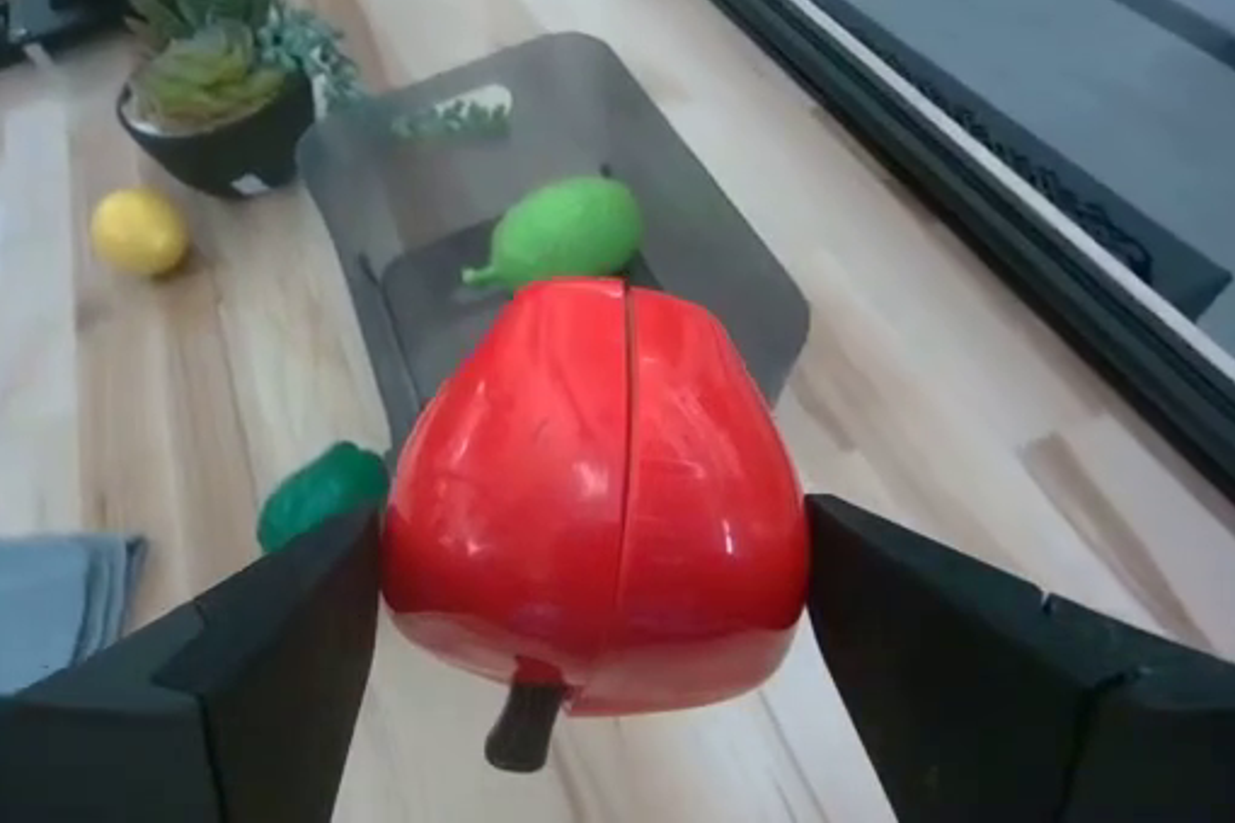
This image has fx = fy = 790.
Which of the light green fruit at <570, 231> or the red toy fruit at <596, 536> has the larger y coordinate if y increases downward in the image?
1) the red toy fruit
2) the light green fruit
1
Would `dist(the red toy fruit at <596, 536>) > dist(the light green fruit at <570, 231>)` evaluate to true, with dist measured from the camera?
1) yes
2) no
2
